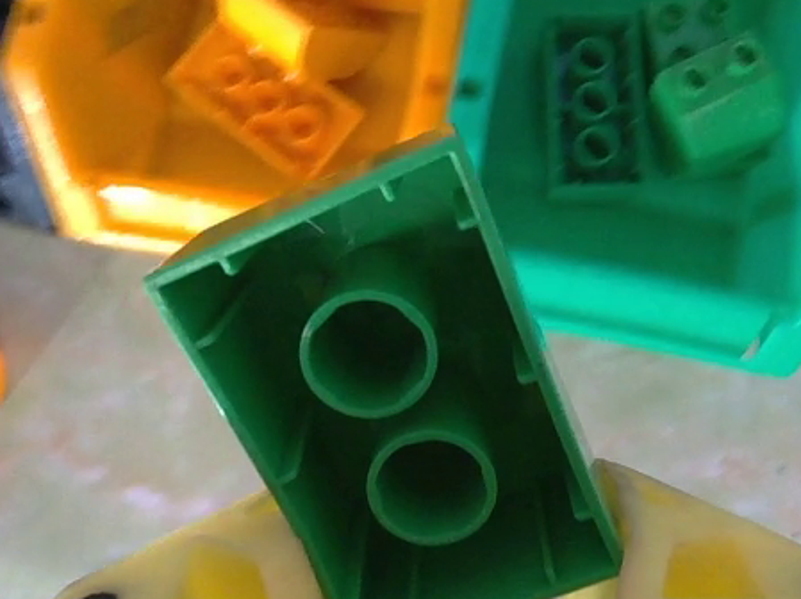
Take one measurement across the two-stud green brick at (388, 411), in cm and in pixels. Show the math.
True span ≈ 3.2 cm
Edges: (259, 468), (540, 346)
Span in pixels = √((540 − 259)² + (468 − 346)²) = 306 px
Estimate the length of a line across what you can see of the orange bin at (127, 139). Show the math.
True span ≈ 12.4 cm
Edges: (8, 30), (459, 30)
Span in pixels = 459 − 8 = 451 px
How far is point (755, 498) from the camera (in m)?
0.243
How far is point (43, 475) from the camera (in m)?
0.251
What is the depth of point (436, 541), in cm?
7.7
